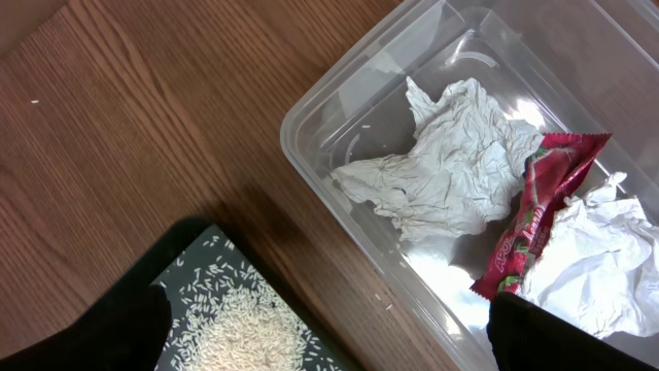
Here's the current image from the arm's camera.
So which is further, the spot at pixel (71, 346) or the table located at (155, 124)? Return JSON. Answer: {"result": "table located at (155, 124)"}
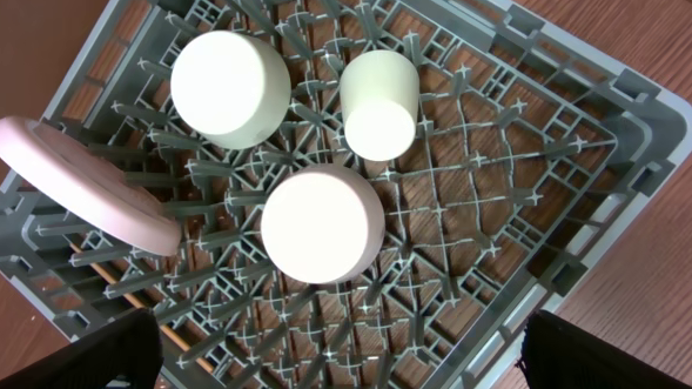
So which is further, the spot at pixel (68, 296) or the small white cup located at (378, 104)? Return JSON. Answer: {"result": "spot at pixel (68, 296)"}
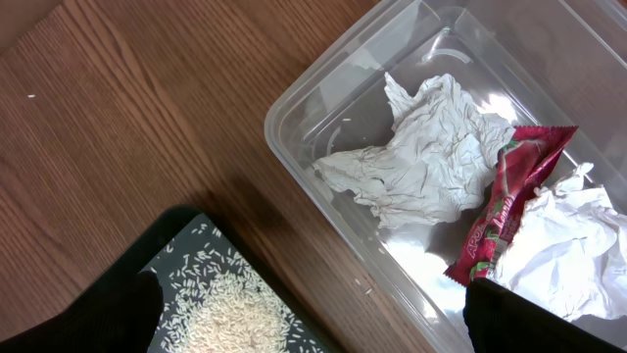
So which is further, the spot at pixel (446, 82) or the red wrapper located at (505, 196)? Return JSON. Answer: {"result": "spot at pixel (446, 82)"}
